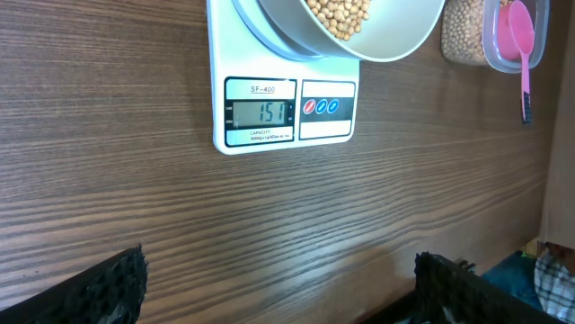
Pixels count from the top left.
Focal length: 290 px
After going 10 centimeters forward, am I still short of the scale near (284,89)?
A) Yes
B) No
A)
You're trying to reach the bowl near (398,27). Move left or right?
A) left
B) right
B)
What two moves in the plane perpendicular to the gripper's axis would put the TCP in line with the display?
A) right by 2.7 centimeters; up by 0.3 centimeters
B) left by 2.7 centimeters; up by 0.3 centimeters
B)
How far in front of the tool tip does the display sit along the approach axis, ignoring sideways offset?
A) 66.6 centimeters
B) 16.4 centimeters
C) 33.0 centimeters
B)
To line the hand up with the container near (470,48), how far left or right, and how far up or down?
A) left by 23.4 centimeters; down by 4.1 centimeters
B) right by 23.4 centimeters; down by 4.1 centimeters
C) left by 23.4 centimeters; up by 4.1 centimeters
D) right by 23.4 centimeters; up by 4.1 centimeters
D)
